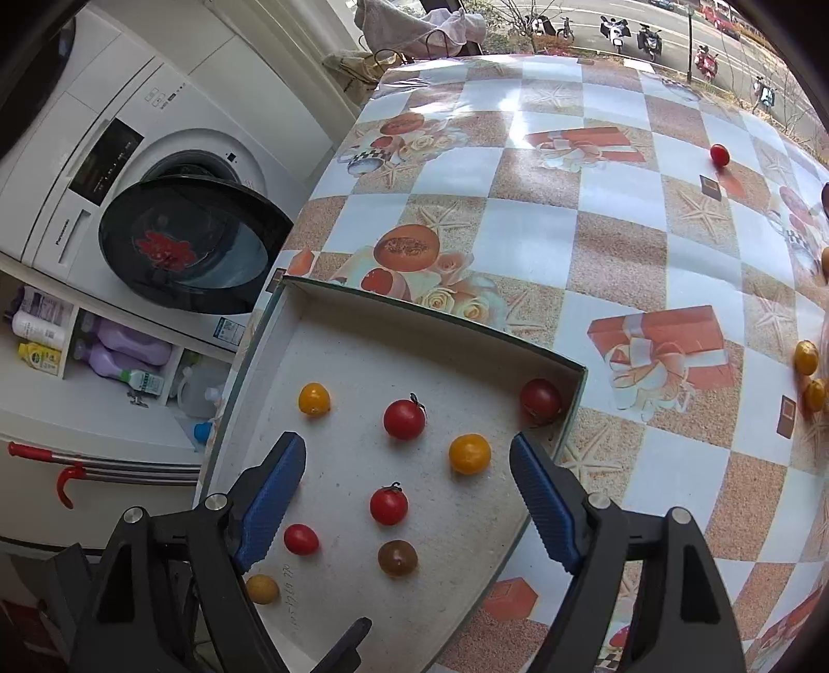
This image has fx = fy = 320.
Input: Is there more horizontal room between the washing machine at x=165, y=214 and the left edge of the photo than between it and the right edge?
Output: No.
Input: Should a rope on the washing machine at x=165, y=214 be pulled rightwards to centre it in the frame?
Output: Yes.
